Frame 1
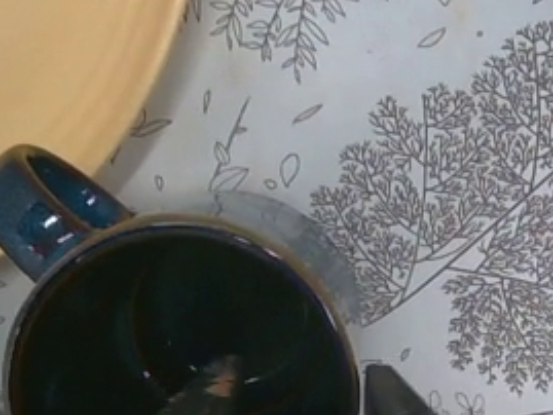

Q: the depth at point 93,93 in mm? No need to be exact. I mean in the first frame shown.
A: 206mm.
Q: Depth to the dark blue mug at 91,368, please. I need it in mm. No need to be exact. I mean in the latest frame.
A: 165mm.
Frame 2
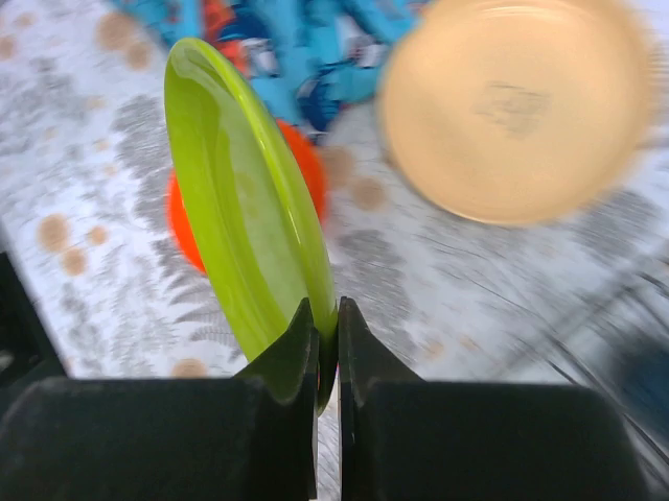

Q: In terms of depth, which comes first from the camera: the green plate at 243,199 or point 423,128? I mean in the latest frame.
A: The green plate at 243,199.
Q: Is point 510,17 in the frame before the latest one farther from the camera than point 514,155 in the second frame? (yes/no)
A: No.
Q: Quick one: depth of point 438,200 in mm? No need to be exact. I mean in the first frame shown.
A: 211mm.
